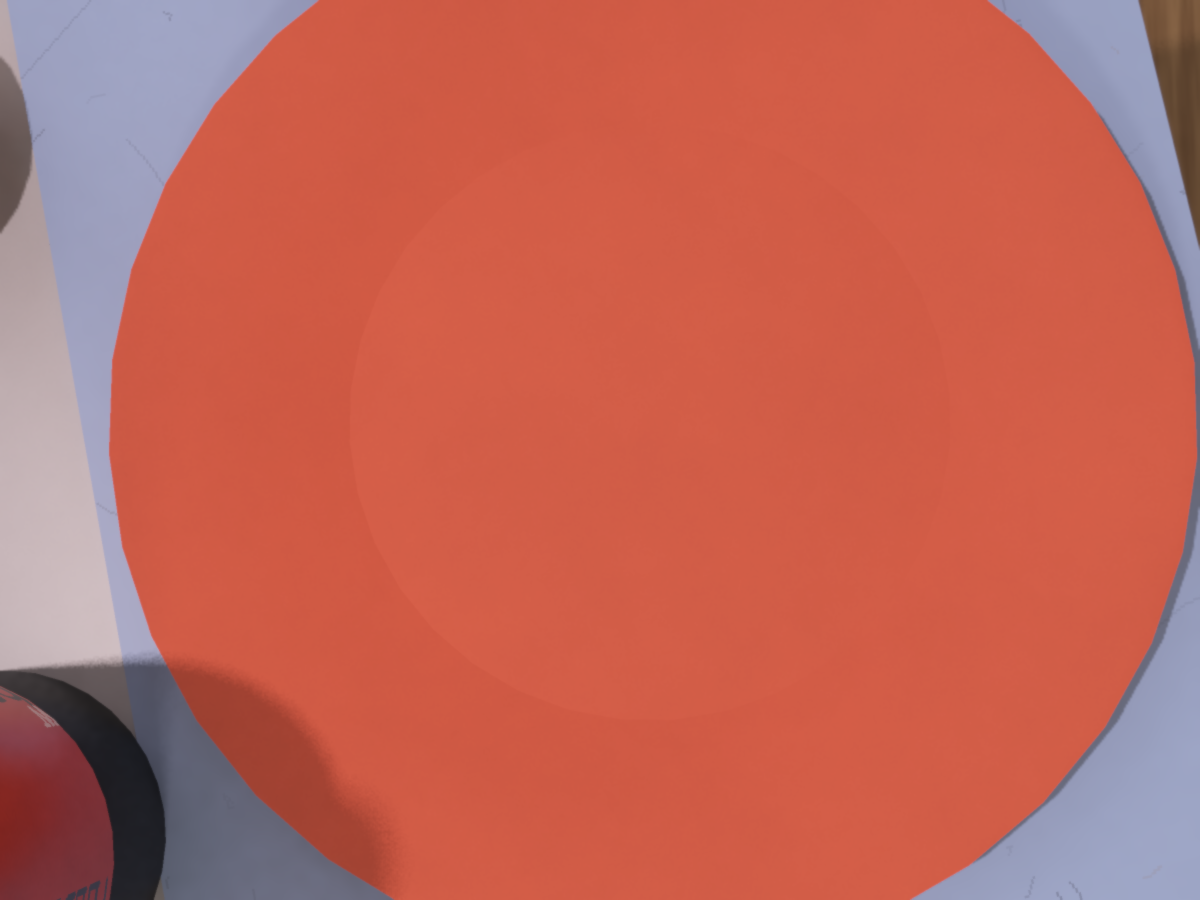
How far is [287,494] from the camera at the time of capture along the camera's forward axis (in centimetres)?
40.1

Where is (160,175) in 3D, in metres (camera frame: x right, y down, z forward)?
(-0.103, -0.064, 0.419)

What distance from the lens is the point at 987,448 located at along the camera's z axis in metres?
0.40

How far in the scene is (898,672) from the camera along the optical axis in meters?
0.40

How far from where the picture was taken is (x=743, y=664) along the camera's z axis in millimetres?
400

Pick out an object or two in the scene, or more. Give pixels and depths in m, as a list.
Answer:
- plate (653, 440): 0.406 m

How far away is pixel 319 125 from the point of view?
1.327ft

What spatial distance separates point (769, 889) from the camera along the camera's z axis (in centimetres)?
38.2

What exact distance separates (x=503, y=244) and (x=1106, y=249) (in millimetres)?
135

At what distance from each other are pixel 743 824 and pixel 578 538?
0.07 metres

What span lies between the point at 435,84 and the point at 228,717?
14.9cm

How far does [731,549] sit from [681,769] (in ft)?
0.17

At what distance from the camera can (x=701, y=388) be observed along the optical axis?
0.41 m

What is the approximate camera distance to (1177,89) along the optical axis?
103.5 centimetres

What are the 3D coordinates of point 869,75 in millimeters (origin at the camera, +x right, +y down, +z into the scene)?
(61, -85, 405)
